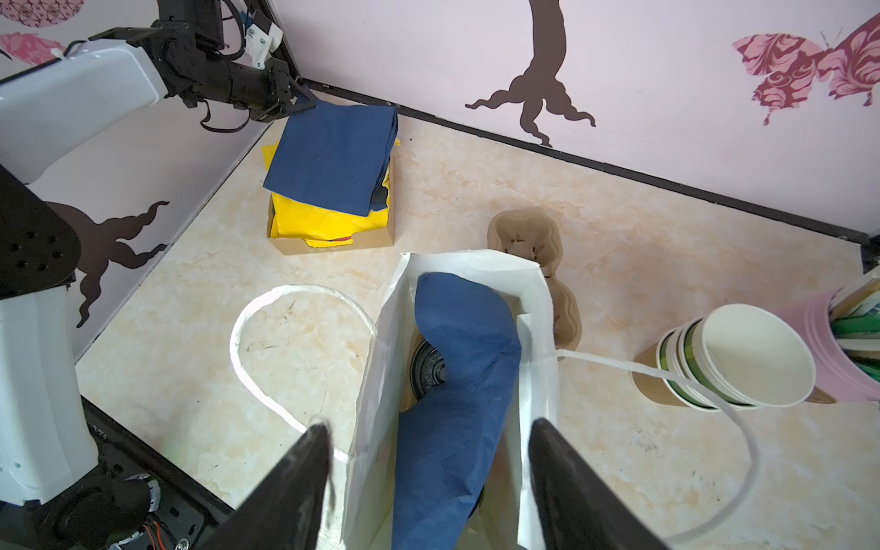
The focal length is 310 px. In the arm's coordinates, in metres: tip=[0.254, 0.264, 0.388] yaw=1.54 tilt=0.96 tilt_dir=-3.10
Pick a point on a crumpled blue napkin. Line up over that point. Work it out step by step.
Crumpled blue napkin: at (457, 381)
Spot straight below the gripper: (445, 437)
Offset right in the image ~ 0.011 m
Offset up in the image ~ 0.045 m
Image right, in the arm's axes = (cos(yaw), sin(yaw)) = (cos(1.54), sin(1.54)) = (0.031, 1.000)
Image up, in the arm's axes = (-sin(yaw), cos(yaw)) = (-1.000, 0.031)
Move = offset right * image right + offset up * image up = 0.011 * (0.031, 1.000) + 0.045 * (-1.000, 0.031) = (-0.045, 0.012) m
New position = tip + move = (0.254, 0.264) + (-0.045, 0.012) = (0.209, 0.276) m
Distance to move = sqrt((-0.045)**2 + 0.012**2) = 0.047 m
Lined up before moving (within 0.02 m)? 0.047 >= 0.02, so no
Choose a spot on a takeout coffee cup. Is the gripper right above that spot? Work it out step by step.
Takeout coffee cup: at (426, 369)
Spot straight below the gripper: (445, 437)
Offset right in the image ~ -0.022 m
Offset up in the image ~ 0.061 m
Image right, in the arm's axes = (cos(yaw), sin(yaw)) = (cos(1.54), sin(1.54)) = (0.031, 1.000)
Image up, in the arm's axes = (-sin(yaw), cos(yaw)) = (-1.000, 0.031)
Move = offset right * image right + offset up * image up = -0.022 * (0.031, 1.000) + 0.061 * (-1.000, 0.031) = (-0.062, -0.020) m
New position = tip + move = (0.254, 0.264) + (-0.062, -0.020) = (0.192, 0.244) m
Distance to move = sqrt((-0.062)**2 + (-0.020)**2) = 0.065 m
Lined up (within 0.02 m)? 0.065 >= 0.02, so no
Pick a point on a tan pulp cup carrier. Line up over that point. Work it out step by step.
Tan pulp cup carrier: at (523, 235)
Spot straight below the gripper: (445, 437)
Offset right in the image ~ 0.131 m
Offset up in the image ~ 0.273 m
Image right, in the arm's axes = (cos(yaw), sin(yaw)) = (cos(1.54), sin(1.54)) = (0.031, 1.000)
Image up, in the arm's axes = (-sin(yaw), cos(yaw)) = (-1.000, 0.031)
Move = offset right * image right + offset up * image up = 0.131 * (0.031, 1.000) + 0.273 * (-1.000, 0.031) = (-0.269, 0.139) m
New position = tip + move = (0.254, 0.264) + (-0.269, 0.139) = (-0.015, 0.403) m
Distance to move = sqrt((-0.269)**2 + 0.139**2) = 0.303 m
Lined up before moving (within 0.02 m)? 0.303 >= 0.02, so no
